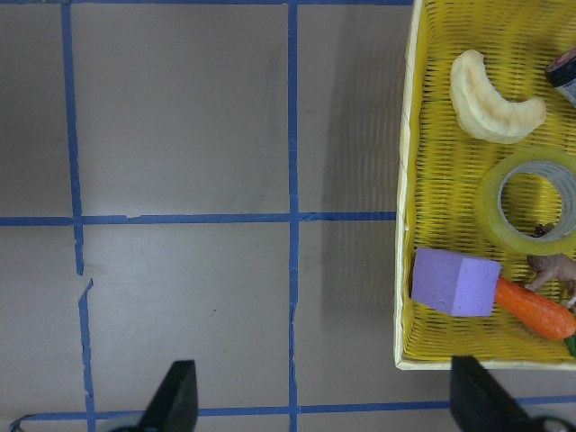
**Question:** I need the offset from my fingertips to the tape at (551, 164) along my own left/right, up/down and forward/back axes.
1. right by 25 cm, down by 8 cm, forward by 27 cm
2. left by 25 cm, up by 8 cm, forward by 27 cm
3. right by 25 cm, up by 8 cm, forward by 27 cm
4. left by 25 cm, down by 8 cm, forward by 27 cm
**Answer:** 3. right by 25 cm, up by 8 cm, forward by 27 cm

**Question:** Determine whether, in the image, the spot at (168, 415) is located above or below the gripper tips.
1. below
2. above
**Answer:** 1. below

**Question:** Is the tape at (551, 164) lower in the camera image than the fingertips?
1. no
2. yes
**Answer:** 1. no

